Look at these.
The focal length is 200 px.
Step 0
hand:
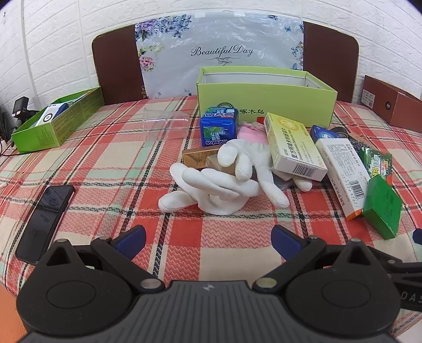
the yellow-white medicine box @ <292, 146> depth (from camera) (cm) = 21.3
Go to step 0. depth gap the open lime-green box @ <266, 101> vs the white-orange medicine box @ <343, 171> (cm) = 12.7
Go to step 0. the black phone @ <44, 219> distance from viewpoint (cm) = 20.5
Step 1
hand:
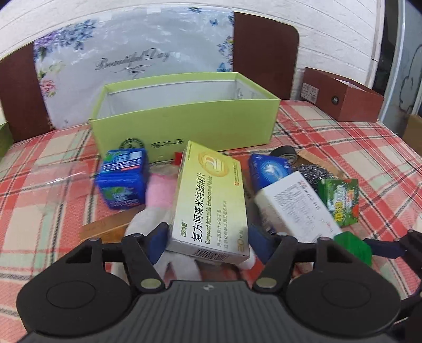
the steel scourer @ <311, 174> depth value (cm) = 22.5
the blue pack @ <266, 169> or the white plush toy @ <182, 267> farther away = blue pack
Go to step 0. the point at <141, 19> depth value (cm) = 40.6
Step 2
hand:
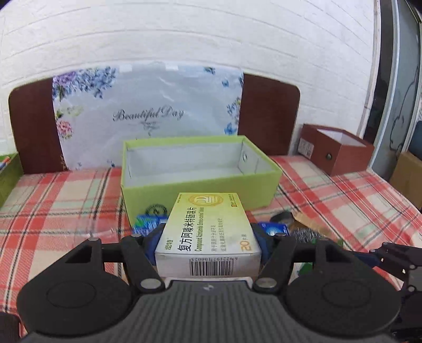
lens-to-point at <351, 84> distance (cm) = 58.5
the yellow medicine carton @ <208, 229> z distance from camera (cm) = 12.5
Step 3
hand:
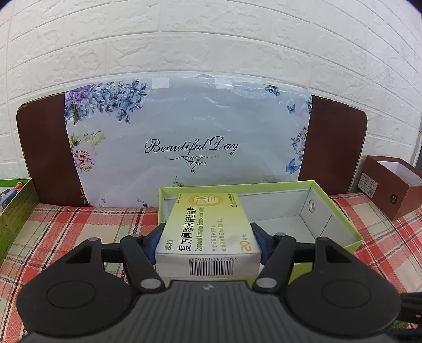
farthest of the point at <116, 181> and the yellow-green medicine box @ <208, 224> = point at <116, 181>
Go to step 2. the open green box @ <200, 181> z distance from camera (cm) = 28.9
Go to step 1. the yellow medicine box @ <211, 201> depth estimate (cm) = 15.9
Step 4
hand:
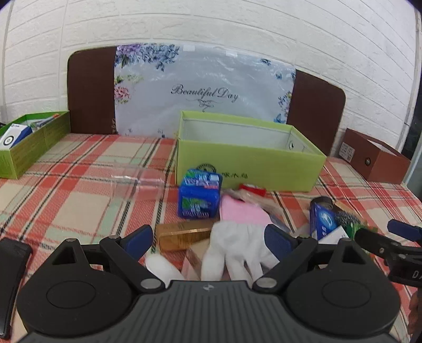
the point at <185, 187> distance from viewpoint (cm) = 25.0
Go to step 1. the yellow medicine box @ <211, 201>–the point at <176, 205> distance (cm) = 3.0
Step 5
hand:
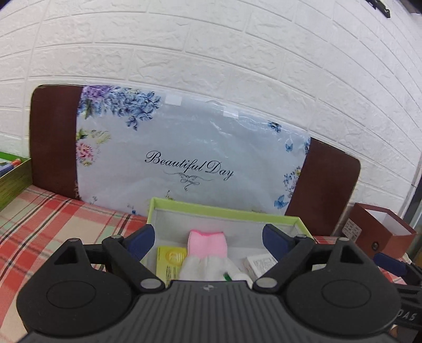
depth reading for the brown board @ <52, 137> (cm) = 32.0
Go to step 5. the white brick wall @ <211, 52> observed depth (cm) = 31.4
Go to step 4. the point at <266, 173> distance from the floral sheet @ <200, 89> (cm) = 27.7
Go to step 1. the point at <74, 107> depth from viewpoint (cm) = 37.3
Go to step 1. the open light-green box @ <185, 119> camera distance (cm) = 24.7
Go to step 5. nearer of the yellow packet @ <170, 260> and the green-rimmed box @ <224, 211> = yellow packet
